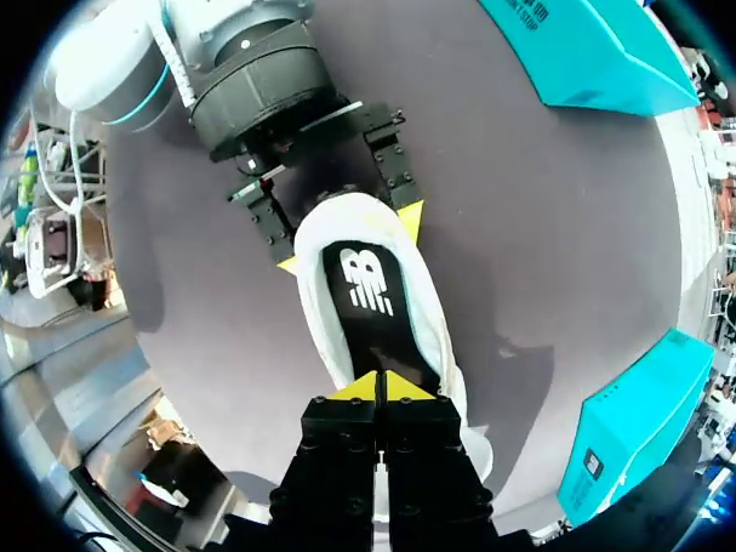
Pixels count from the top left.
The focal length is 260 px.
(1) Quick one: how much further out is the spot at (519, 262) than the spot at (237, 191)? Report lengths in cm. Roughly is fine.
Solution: It's 6 centimeters deeper.
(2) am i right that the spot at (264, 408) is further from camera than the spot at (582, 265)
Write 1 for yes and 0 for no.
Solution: 1
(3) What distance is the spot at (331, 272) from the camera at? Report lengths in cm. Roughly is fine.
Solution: 20 centimeters from the camera.
